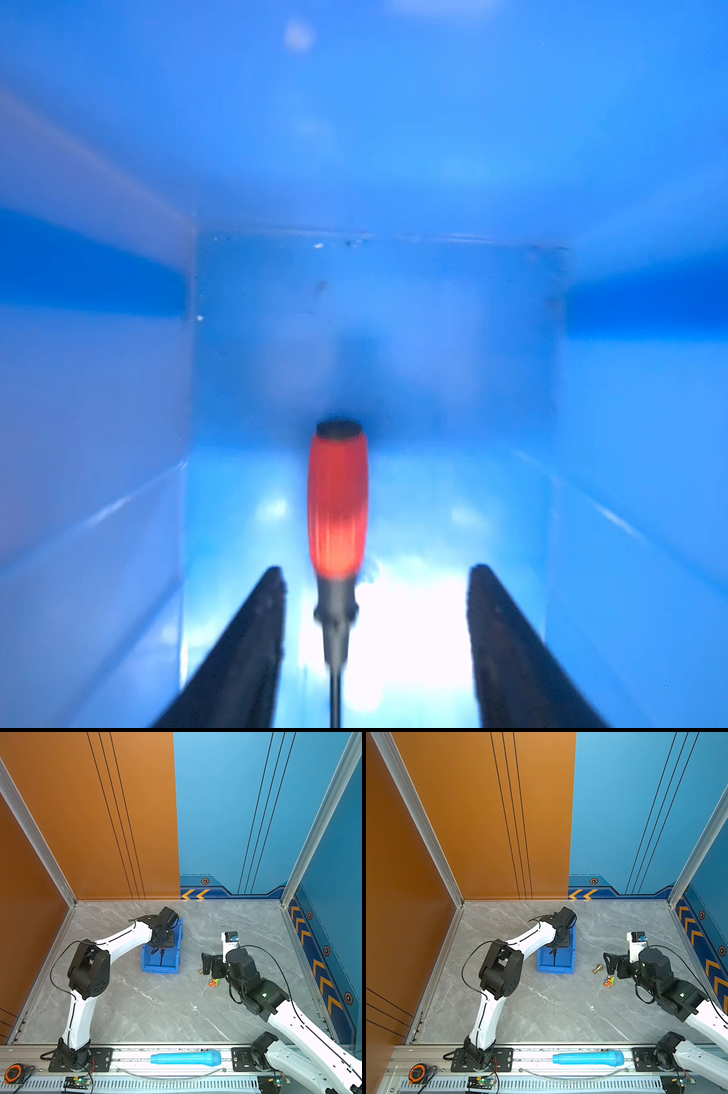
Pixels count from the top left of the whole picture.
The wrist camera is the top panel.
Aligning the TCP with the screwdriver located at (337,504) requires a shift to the left.
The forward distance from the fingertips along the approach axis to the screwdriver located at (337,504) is 3 cm.
